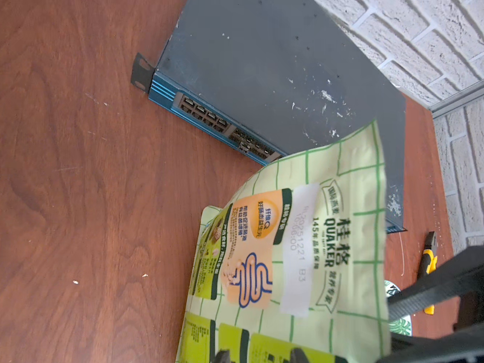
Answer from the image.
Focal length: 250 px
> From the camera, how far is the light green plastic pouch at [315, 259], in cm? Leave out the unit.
13.4
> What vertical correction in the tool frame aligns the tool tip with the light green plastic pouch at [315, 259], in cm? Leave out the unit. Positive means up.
0.9
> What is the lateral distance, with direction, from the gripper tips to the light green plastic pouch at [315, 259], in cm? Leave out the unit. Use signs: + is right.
2.9
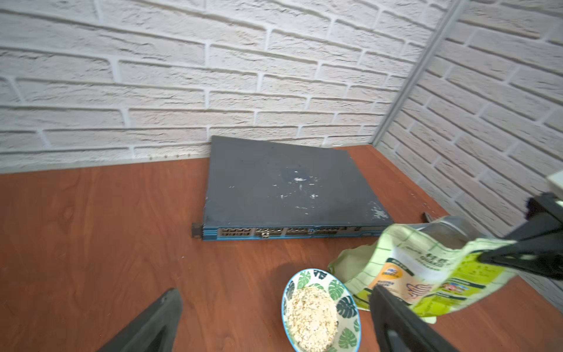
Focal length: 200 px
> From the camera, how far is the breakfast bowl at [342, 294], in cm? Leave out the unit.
32.3
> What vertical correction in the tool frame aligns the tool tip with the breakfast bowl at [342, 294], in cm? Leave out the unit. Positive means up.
-21.2
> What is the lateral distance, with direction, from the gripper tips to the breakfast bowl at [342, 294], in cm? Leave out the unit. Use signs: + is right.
10.6
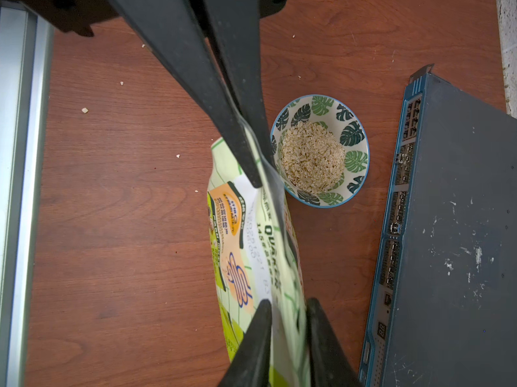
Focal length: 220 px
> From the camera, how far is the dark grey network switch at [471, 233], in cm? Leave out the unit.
32.5
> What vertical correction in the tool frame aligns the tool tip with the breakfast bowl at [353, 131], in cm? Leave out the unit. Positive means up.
2.3
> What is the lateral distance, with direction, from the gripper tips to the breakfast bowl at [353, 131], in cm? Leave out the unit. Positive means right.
7.6
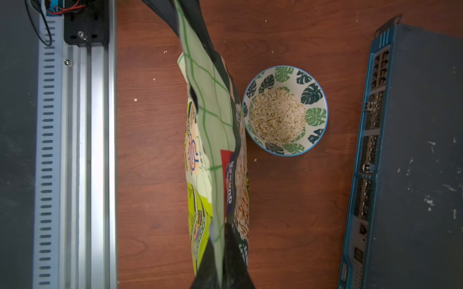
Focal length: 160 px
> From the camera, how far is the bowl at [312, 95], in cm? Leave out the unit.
24.8
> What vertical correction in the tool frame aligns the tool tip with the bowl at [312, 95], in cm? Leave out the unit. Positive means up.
3.7
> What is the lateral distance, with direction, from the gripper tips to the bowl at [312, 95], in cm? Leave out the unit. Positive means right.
13.5
